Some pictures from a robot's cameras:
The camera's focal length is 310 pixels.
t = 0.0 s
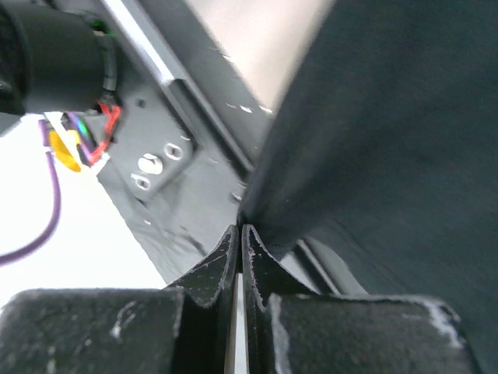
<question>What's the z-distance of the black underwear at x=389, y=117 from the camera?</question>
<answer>around 15.1 cm</answer>
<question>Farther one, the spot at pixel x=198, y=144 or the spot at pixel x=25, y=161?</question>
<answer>the spot at pixel x=25, y=161</answer>
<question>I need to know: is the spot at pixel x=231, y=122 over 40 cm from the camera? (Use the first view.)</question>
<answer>no</answer>
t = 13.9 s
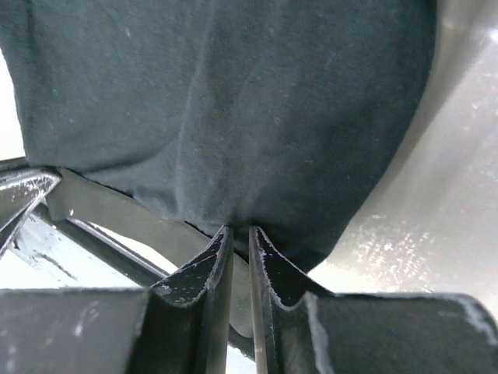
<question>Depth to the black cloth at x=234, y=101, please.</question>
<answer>around 10.8 cm</answer>
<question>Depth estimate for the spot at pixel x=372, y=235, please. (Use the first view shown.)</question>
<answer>around 17.1 cm</answer>
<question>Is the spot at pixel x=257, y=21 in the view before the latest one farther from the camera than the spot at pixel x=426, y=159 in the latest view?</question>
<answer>yes</answer>
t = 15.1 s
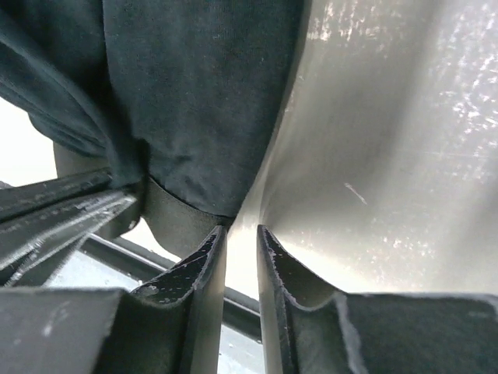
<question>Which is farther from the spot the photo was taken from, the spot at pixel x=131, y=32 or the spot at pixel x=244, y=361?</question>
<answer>the spot at pixel x=244, y=361</answer>
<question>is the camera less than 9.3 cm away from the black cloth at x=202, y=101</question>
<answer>no</answer>
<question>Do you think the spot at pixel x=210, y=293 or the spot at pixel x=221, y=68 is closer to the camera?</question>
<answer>the spot at pixel x=210, y=293</answer>
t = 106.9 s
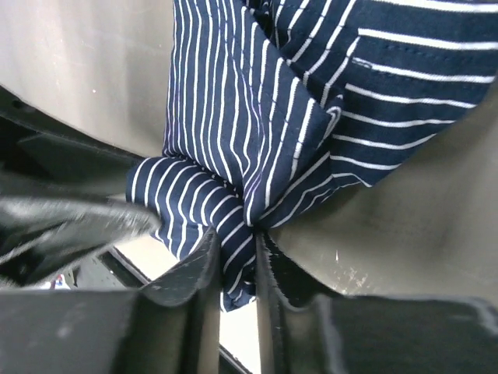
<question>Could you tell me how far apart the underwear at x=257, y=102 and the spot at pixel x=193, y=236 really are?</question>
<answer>around 7.4 cm</answer>
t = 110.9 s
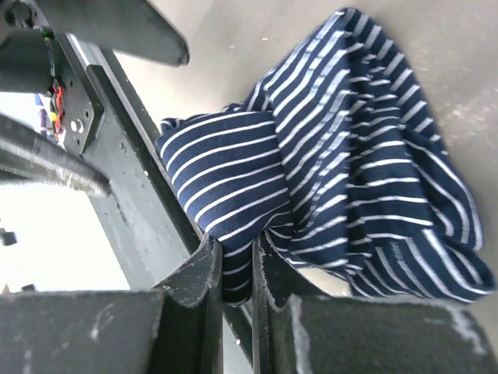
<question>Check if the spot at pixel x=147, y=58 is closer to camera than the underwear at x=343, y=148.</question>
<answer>no</answer>
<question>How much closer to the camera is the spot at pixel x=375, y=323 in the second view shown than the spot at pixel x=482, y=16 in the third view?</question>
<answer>4.9 cm</answer>
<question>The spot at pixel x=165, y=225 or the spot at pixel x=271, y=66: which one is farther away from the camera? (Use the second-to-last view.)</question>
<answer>the spot at pixel x=165, y=225</answer>
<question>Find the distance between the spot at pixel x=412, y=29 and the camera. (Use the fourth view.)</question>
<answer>around 8.0 cm</answer>
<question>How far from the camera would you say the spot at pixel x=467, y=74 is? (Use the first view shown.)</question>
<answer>around 13.0 cm</answer>
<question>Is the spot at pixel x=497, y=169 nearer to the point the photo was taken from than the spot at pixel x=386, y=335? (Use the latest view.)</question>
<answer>no</answer>
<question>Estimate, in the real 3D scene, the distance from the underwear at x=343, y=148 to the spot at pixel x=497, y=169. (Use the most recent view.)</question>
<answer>around 5.4 cm</answer>
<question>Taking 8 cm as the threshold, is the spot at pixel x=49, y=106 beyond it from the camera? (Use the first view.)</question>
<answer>yes</answer>
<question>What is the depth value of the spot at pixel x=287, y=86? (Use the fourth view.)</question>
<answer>around 9.6 cm</answer>
